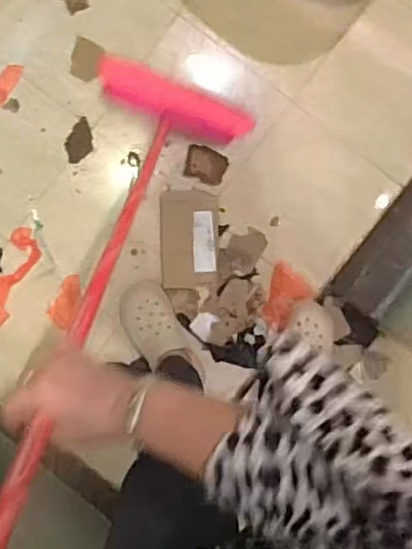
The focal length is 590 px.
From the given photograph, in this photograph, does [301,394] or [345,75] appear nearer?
[301,394]

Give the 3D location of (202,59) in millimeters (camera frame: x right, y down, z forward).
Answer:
(-10, -456, 1206)

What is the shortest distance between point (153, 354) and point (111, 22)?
2.291 ft

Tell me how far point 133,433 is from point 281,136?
2.995 feet

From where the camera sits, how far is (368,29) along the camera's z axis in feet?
3.969

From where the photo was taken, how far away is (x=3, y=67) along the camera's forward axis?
3.822ft

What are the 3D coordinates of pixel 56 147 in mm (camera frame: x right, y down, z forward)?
(-320, -272, 1210)

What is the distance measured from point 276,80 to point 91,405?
0.928m

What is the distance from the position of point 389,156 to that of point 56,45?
738 mm

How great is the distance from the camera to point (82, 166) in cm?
122.2

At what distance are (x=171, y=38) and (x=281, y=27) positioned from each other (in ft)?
0.748

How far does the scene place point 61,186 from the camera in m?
1.227

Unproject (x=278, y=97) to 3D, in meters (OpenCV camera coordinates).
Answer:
(0.150, -0.379, 1.240)

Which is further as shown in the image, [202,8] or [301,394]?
[202,8]

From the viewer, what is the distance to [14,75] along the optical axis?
117.6 cm

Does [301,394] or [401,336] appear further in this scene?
[401,336]

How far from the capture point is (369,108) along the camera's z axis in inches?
49.32

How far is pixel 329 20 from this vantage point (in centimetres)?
119.9

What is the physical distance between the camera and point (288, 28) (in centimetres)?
119.9

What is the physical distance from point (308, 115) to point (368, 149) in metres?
0.146

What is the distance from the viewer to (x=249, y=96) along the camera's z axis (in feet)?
4.048
